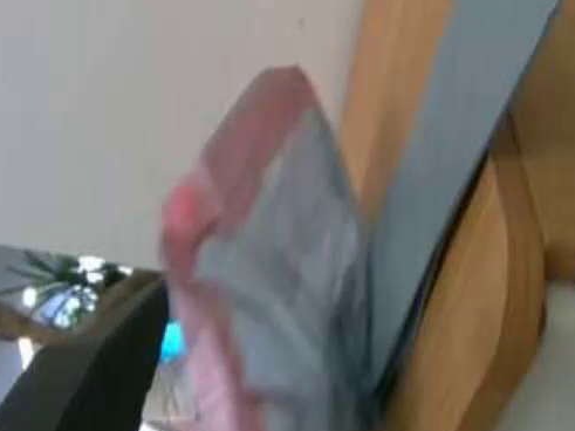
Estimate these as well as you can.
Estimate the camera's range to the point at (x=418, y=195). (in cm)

23.0 centimeters

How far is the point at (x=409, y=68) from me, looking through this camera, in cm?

30.9 centimeters

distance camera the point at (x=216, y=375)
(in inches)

7.6 inches

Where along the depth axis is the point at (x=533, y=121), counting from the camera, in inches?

7.9 inches

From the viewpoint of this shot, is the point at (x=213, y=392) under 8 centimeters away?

Nope

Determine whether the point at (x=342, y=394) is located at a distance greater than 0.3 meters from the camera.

Nope

